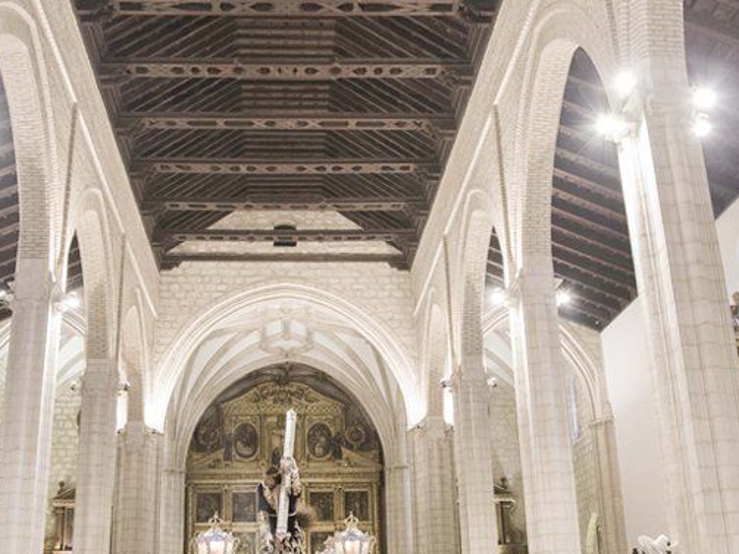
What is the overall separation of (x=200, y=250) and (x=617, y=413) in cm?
954

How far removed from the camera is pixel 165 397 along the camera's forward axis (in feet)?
65.4

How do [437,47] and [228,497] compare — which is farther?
[228,497]

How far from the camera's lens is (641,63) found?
7.85 meters

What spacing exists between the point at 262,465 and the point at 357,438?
2.97 metres

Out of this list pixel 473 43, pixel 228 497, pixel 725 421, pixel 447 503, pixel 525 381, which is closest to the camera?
pixel 725 421

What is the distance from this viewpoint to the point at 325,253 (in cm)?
2107

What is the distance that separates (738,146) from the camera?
13073 millimetres

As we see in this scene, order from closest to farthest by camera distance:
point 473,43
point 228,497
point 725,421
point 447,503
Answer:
point 725,421 < point 473,43 < point 447,503 < point 228,497

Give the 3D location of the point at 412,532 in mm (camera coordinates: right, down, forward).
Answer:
(1107, 6691, 24692)

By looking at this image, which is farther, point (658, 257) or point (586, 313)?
point (586, 313)

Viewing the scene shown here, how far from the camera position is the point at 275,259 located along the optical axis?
826 inches

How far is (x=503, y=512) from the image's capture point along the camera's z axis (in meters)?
23.9

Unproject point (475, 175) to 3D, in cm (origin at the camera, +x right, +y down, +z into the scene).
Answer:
(160, -154, 1466)

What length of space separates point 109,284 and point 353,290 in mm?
7076

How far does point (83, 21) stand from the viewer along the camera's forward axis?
12373 mm

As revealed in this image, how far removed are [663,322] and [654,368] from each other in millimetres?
355

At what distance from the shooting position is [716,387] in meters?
6.83

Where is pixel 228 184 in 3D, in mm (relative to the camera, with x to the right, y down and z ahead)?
(-2918, -1907, 19525)

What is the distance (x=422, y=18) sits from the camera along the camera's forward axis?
46.2 ft

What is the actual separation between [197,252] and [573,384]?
9.07 m

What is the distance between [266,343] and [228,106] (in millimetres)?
10154

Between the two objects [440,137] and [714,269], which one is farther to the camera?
[440,137]
